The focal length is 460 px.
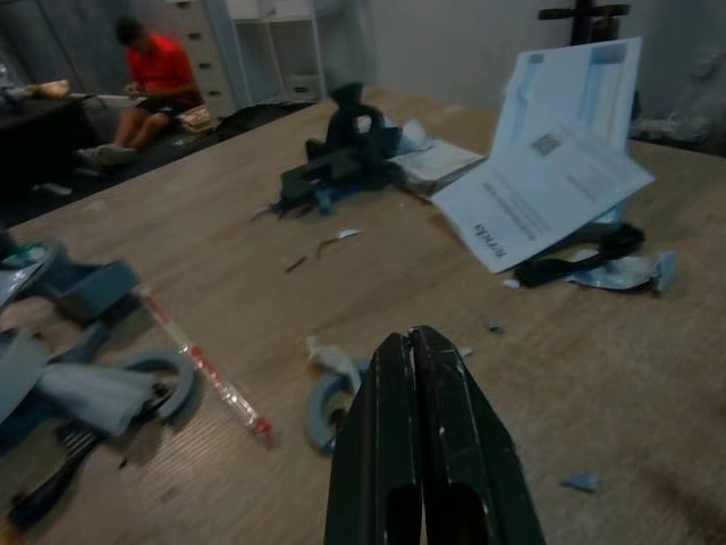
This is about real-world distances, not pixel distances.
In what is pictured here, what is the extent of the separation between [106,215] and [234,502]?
1.326 feet

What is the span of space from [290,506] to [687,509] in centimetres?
18.0

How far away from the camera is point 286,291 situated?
36.1 cm

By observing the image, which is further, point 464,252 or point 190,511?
point 464,252

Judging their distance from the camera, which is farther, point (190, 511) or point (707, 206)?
point (707, 206)

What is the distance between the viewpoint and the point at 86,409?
10.61 inches

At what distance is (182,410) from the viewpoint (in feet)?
0.933

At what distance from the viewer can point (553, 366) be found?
0.889ft

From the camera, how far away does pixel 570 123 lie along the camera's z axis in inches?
15.21

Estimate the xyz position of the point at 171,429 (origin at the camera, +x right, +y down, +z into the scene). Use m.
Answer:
(-0.116, 0.094, 0.274)

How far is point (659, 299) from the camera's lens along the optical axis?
30.2cm

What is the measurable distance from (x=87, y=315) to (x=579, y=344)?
13.55 inches

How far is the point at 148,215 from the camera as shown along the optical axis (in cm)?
50.1

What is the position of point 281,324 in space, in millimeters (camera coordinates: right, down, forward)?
(-61, 38, 332)

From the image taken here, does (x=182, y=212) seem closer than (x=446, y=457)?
No

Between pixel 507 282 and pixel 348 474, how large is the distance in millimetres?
285

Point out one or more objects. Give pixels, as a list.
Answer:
- small blue ring scrap [323,402]

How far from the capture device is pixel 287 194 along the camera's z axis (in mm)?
433
